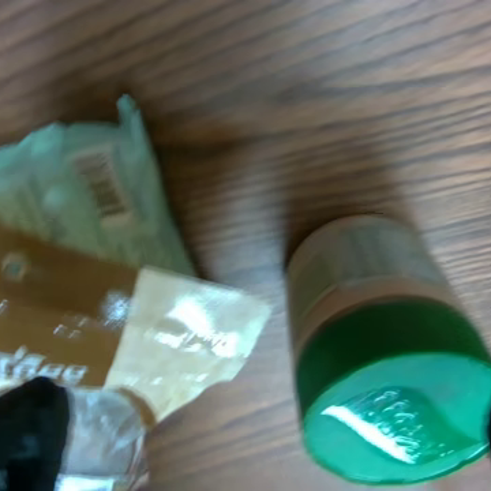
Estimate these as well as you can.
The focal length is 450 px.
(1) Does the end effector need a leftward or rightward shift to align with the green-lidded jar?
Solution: Right
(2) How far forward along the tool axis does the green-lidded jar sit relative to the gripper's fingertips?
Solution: 26 millimeters
